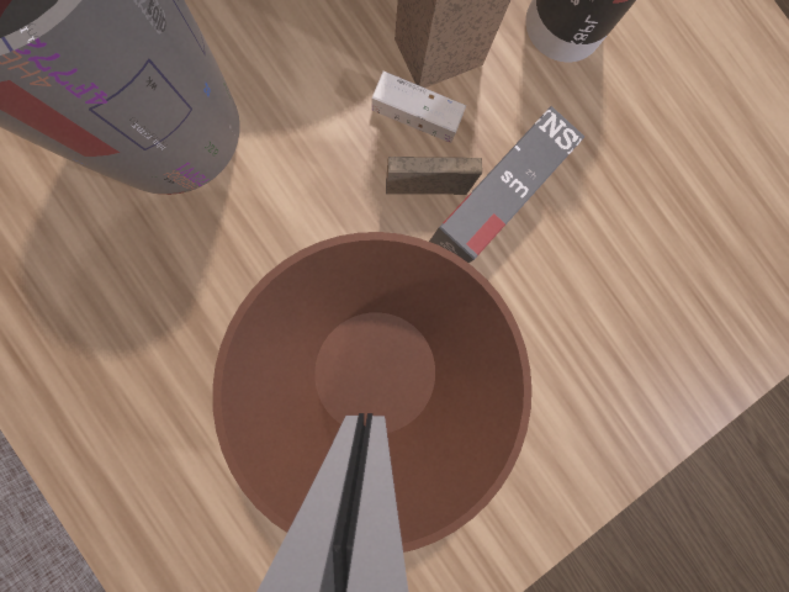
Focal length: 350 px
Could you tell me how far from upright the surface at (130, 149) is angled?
2 deg
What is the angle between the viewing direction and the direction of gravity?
5 deg
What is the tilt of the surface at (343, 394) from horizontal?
0 deg
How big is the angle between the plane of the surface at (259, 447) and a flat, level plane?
57 deg
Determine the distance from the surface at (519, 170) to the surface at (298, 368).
16 cm
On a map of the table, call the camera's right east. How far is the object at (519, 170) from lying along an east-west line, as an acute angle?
48 deg
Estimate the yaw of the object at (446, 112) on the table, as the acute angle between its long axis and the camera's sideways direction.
21 deg
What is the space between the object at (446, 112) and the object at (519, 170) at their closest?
3 cm
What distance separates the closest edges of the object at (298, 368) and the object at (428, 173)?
4 cm
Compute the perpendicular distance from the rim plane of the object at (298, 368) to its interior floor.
5 cm
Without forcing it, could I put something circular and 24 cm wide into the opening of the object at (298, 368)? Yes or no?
no
